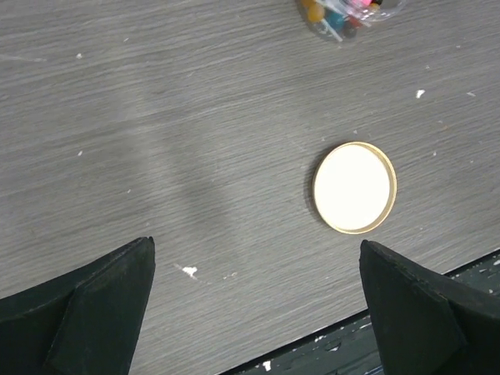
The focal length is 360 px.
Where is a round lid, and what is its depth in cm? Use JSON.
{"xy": [354, 178], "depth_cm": 34.1}
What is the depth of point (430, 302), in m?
0.087
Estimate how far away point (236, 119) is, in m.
0.308
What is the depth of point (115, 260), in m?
0.113
